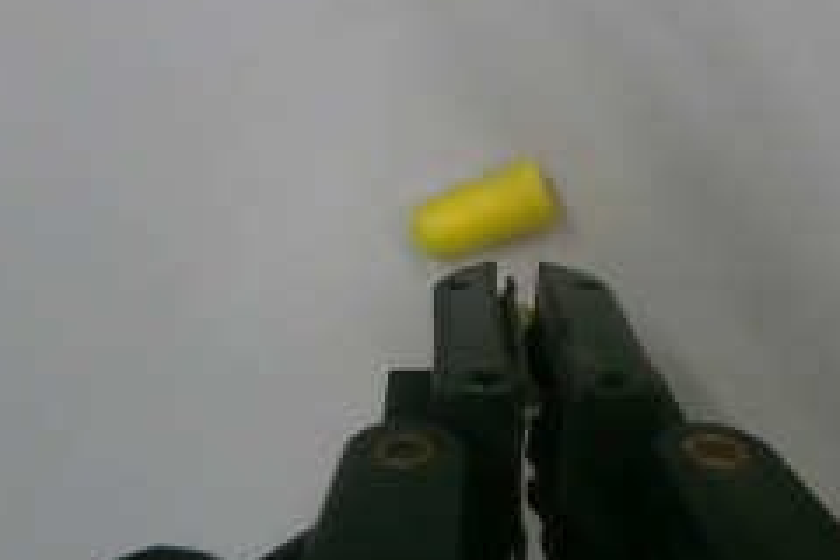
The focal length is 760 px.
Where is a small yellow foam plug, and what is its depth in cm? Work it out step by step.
Position in the image: (481, 208)
Endpoints: (418, 245), (550, 187)
Size in the image = √((550 - 418)² + (245 - 187)²) = 144 px
True size ≈ 2.5 cm
Depth = focal length × true size / size in the image = 760 × 2.5 / 144 = 13.2 cm
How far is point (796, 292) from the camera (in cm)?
13.3
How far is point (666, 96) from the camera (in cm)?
14.4
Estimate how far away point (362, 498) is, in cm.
6.5
